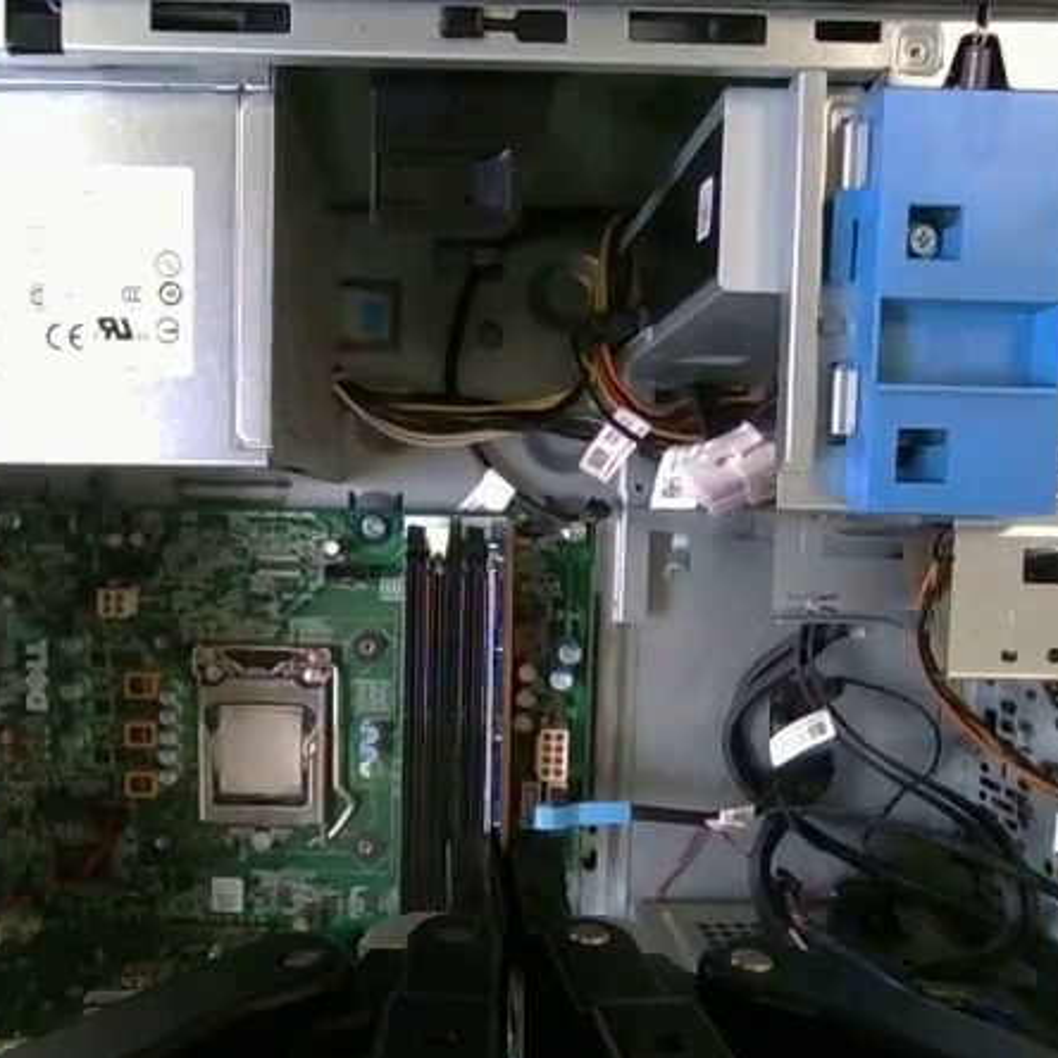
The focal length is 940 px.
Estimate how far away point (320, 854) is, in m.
0.350
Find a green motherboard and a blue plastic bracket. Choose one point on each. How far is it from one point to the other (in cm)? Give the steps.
Green motherboard: at (46, 692), depth ≈ 34.6 cm
Blue plastic bracket: at (942, 287), depth ≈ 18.1 cm
Gap across the image ≈ 26.0 cm
Depth gap = 34.6 - 18.1 = 16.5 cm
Distance = sqrt(gap across the image^2 + depth gap^2) = sqrt(26.0^2 + 16.5^2) = 30.8 cm
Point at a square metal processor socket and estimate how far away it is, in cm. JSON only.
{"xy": [260, 758], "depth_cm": 34.2}
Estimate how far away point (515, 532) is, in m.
0.339
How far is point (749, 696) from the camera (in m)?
0.352
